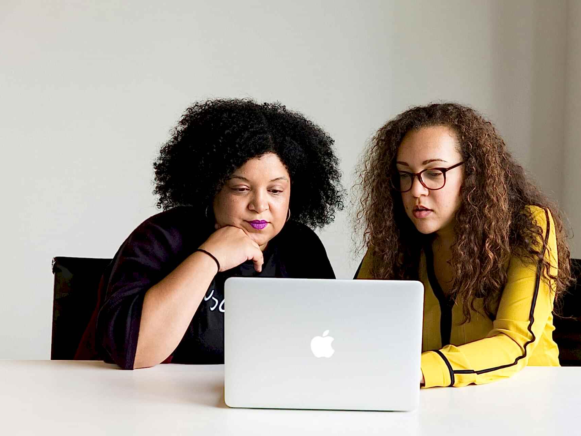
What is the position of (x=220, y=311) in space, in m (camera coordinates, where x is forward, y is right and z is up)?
(1.60, -0.17, -0.23)

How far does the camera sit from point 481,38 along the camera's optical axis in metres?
3.23

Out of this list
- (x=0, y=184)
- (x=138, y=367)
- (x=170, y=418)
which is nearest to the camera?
(x=170, y=418)

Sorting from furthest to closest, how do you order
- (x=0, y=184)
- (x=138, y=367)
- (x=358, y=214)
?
(x=0, y=184) > (x=358, y=214) > (x=138, y=367)

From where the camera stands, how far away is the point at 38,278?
2.97m

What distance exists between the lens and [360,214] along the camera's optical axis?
1937 millimetres

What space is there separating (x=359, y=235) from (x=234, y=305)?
1.29 m

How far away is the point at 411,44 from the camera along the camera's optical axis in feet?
10.5

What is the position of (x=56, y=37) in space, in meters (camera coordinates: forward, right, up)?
(2.94, -1.03, 0.79)

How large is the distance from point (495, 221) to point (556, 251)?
0.16m

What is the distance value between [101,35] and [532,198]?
2095 millimetres

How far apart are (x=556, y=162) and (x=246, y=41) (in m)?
1.62

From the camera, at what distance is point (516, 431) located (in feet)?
3.34

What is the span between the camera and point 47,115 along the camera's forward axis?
116 inches

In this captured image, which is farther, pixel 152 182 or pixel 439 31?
pixel 439 31

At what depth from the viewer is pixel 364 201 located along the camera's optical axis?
1.83 m

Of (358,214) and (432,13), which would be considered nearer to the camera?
(358,214)

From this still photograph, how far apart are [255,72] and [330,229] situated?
831 millimetres

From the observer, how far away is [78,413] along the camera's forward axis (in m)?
1.07

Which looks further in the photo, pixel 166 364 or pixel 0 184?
pixel 0 184

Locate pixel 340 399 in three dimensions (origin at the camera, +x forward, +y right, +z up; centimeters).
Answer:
(108, 8, -30)

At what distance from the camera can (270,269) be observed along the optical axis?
1725mm

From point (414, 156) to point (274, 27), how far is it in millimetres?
1737
